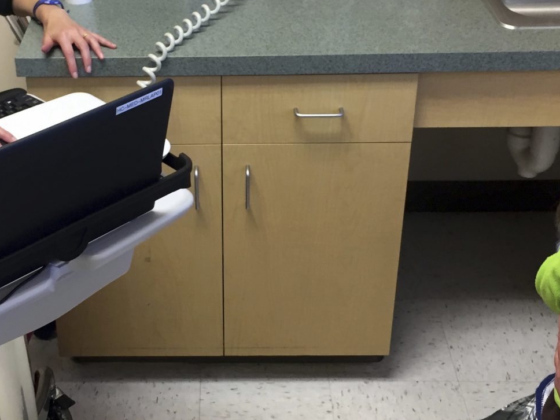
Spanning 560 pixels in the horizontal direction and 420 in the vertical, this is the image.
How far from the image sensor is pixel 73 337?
1931 millimetres

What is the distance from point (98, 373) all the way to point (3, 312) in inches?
40.1

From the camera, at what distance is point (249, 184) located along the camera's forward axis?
1738 mm

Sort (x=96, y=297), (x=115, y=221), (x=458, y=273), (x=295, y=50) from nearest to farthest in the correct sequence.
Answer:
(x=115, y=221) → (x=295, y=50) → (x=96, y=297) → (x=458, y=273)

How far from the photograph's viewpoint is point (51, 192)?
3.32ft

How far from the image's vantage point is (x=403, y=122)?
66.0 inches

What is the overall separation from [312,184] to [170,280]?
380 millimetres

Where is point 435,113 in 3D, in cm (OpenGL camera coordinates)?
(30, 19, -170)

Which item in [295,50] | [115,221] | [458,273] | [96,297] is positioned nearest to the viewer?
[115,221]

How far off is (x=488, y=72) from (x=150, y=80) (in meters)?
0.64

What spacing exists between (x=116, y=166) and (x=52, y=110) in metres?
0.28

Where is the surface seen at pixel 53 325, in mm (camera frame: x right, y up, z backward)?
(-567, -289, -2128)

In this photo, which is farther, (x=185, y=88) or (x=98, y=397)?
(x=98, y=397)

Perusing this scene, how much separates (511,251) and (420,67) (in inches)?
41.0

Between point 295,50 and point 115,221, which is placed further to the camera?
point 295,50

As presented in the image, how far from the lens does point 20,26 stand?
6.31 feet

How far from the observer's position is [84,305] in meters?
1.87

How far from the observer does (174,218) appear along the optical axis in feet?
4.00

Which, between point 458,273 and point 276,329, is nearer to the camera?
point 276,329

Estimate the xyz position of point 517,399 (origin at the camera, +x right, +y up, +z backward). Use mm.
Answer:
(538, -430, -2018)

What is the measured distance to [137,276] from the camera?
184 centimetres

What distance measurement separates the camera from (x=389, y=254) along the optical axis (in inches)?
73.2

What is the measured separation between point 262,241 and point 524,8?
875 millimetres
